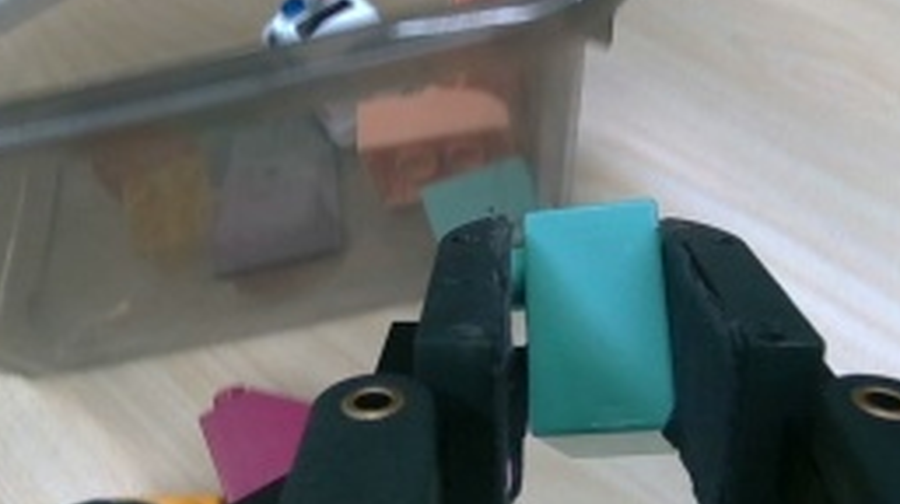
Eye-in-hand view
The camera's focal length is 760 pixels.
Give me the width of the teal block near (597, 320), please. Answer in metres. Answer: 0.018 metres
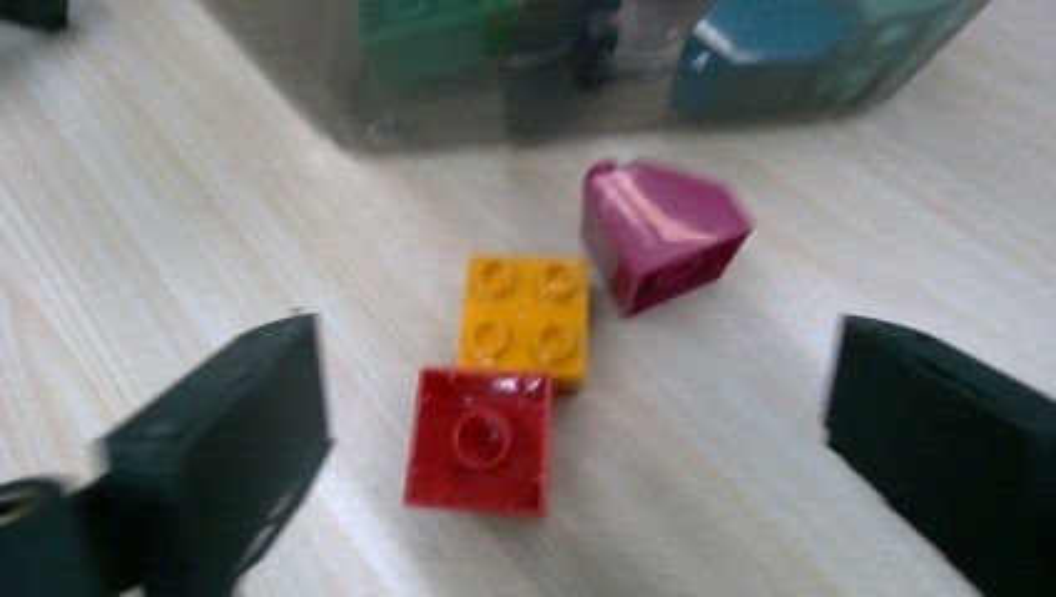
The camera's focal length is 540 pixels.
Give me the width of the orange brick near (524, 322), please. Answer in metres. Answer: 0.031 metres
